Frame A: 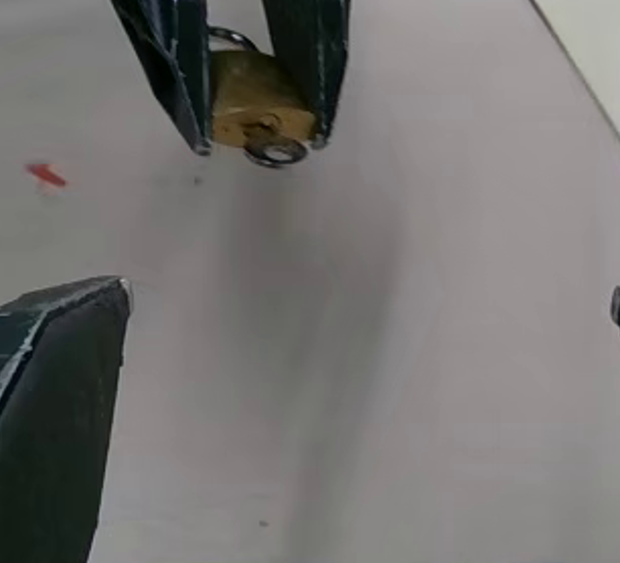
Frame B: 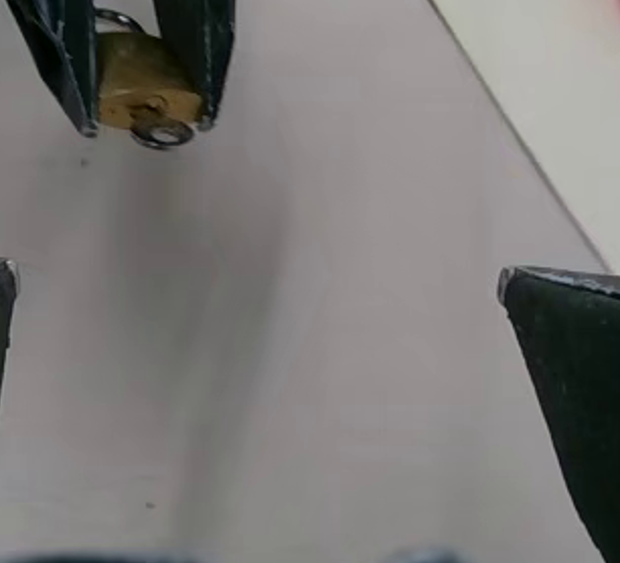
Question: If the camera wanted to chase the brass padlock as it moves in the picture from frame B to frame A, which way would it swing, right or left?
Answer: right

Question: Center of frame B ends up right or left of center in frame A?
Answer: right

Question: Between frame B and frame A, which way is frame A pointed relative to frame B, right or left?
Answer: left

